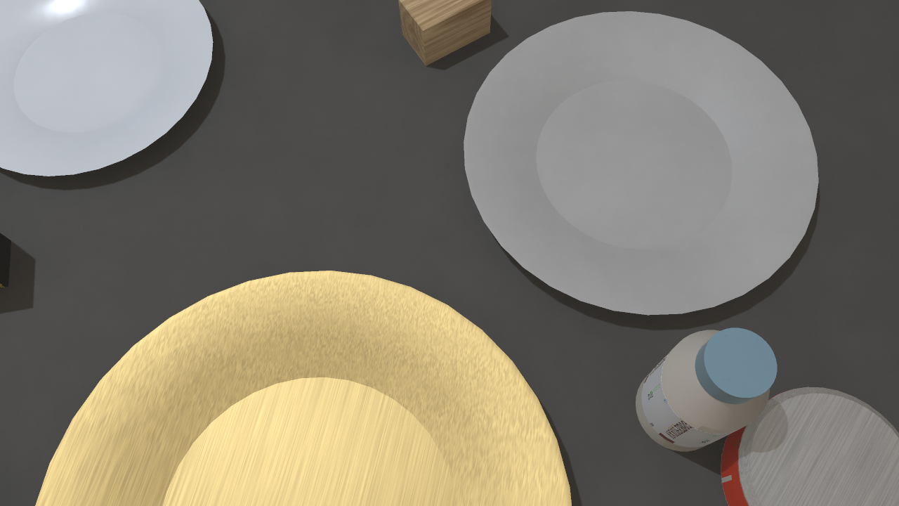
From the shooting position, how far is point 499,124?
44.7cm

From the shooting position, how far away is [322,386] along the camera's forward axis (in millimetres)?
394

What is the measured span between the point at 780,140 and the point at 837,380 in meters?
0.146

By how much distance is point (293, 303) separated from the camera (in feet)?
1.310

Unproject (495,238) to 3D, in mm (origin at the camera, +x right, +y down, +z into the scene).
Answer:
(28, -9, 431)

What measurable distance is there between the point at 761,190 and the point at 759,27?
13.4cm

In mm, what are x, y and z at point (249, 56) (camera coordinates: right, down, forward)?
(-136, -133, 489)

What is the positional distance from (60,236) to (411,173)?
21.7 cm

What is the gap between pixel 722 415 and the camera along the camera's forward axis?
313 mm

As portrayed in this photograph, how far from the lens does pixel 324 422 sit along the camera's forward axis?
1.265 ft

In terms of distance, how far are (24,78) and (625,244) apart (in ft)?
1.336

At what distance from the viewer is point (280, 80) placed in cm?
48.0

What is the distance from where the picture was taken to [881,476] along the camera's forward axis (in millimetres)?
339

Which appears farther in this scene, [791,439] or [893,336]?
[893,336]

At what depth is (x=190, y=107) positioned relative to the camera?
1.553 ft

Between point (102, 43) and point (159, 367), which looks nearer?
point (159, 367)

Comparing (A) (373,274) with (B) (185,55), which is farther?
(B) (185,55)
